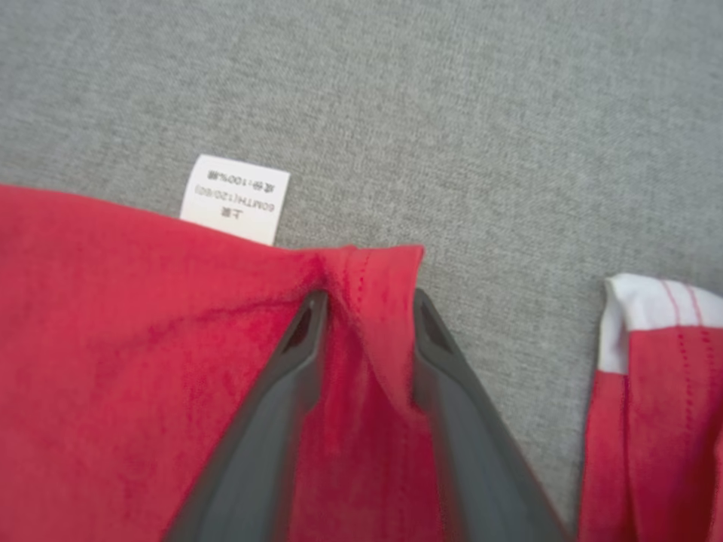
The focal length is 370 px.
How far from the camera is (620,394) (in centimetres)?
9.5

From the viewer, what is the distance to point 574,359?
10.1 cm

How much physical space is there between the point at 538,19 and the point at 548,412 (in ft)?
0.412

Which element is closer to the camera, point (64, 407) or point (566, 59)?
point (64, 407)

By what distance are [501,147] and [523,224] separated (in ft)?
0.080

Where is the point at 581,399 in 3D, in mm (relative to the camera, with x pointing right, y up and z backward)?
(58, -34, -99)

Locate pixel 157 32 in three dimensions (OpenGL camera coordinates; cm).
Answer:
(-6.3, 7.4, -11.1)

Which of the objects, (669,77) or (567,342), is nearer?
(567,342)

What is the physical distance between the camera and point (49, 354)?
101 mm

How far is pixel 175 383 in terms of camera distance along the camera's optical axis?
0.103 metres

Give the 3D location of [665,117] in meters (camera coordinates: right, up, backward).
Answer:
(0.099, 0.050, -0.120)

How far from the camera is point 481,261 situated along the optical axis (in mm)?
104

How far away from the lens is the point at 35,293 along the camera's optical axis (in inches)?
4.06

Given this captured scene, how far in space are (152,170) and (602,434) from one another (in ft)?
0.459

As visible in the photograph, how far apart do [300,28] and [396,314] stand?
9.5 centimetres

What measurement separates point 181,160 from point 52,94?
4.6 centimetres

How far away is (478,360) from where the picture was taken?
9.9 centimetres

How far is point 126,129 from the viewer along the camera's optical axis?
4.07 inches

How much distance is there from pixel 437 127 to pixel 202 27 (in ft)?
0.260

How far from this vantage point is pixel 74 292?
0.342ft

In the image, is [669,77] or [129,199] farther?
[669,77]
